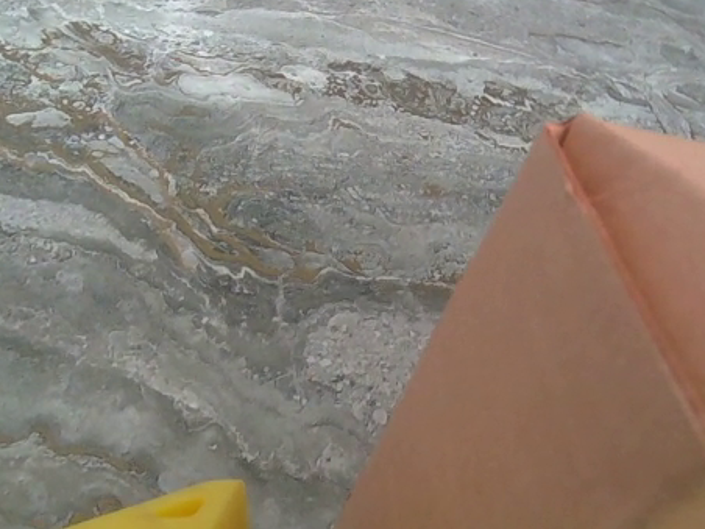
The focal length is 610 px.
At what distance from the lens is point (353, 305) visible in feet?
0.552

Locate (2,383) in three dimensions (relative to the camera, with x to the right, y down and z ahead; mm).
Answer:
(-74, 25, 126)

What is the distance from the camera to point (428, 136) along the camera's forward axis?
0.228m

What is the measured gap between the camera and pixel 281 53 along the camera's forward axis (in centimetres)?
23.1

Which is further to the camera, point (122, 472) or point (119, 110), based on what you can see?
point (119, 110)

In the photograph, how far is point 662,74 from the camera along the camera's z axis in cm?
32.9

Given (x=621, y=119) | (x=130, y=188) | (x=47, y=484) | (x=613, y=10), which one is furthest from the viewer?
(x=613, y=10)

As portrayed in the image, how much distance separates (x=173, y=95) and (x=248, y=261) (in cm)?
6.9

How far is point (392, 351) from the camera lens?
6.40 inches

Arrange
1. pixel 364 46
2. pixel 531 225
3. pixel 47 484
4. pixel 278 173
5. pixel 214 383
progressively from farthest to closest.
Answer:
pixel 364 46, pixel 278 173, pixel 214 383, pixel 47 484, pixel 531 225

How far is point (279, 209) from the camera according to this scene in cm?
18.2

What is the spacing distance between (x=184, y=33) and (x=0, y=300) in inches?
4.93

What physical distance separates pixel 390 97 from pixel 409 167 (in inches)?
1.50

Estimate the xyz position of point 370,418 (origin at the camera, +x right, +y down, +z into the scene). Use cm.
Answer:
(0.4, 3.8, 14.8)

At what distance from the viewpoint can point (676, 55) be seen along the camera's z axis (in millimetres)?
351

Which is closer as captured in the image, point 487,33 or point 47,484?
point 47,484

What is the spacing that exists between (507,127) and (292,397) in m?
0.155

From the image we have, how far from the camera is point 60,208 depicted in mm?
157

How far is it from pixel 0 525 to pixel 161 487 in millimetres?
29

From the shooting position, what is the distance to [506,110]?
0.256m

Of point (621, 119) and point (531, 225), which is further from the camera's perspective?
point (621, 119)

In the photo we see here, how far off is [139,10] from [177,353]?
141mm

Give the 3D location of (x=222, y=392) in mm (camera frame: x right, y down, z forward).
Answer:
(-30, 30, 140)
